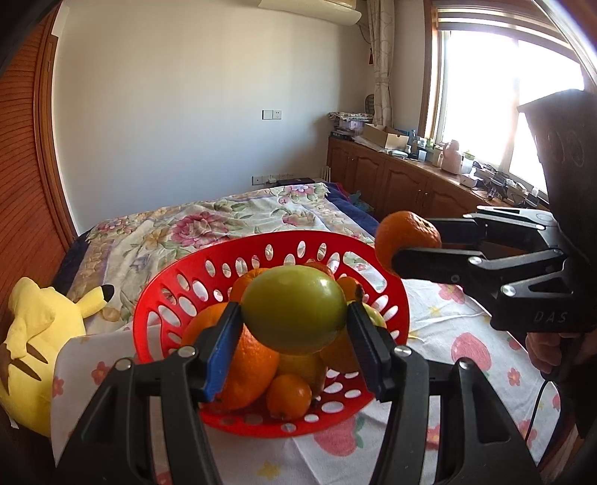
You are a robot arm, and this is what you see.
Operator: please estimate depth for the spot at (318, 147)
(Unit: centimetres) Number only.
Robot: 207.4
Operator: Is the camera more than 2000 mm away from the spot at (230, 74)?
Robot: No.
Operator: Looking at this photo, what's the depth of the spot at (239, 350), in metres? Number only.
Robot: 0.135
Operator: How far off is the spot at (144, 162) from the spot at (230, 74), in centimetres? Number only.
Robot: 98.1
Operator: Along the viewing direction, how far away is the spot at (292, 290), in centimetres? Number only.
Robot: 10.1
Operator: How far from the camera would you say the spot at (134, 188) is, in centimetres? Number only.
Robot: 152.4
